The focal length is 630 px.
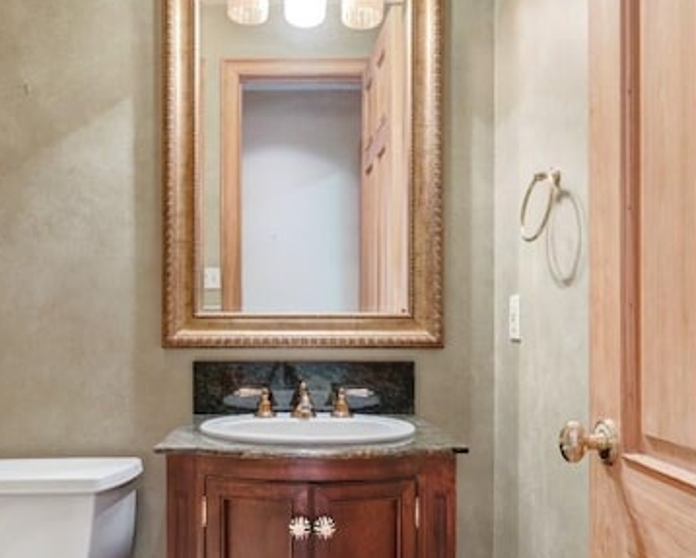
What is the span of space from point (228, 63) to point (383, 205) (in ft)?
2.00

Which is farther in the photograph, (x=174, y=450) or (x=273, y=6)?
(x=273, y=6)

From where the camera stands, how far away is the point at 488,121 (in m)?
1.96

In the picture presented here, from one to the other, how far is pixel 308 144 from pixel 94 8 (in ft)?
2.43

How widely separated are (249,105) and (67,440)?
111 cm

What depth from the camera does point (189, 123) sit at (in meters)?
1.86

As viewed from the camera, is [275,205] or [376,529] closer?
[376,529]

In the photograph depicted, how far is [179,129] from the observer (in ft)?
6.06

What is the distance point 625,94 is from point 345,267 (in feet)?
3.45

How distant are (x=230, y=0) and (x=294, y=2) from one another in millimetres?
186

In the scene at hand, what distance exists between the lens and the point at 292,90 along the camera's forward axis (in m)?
1.89

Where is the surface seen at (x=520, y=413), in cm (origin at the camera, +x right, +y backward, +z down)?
(45, -170, 36)

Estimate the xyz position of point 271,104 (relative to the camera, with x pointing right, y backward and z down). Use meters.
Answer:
(-0.23, -1.89, -0.50)

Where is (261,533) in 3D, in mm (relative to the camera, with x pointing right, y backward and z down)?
(-178, -1241, 523)

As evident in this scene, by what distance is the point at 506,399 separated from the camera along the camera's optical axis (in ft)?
5.89

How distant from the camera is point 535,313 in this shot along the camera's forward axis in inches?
63.5

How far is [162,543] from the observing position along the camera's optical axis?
5.72ft

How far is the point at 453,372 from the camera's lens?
188cm

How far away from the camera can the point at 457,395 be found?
1.87 m

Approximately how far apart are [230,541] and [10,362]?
3.12ft
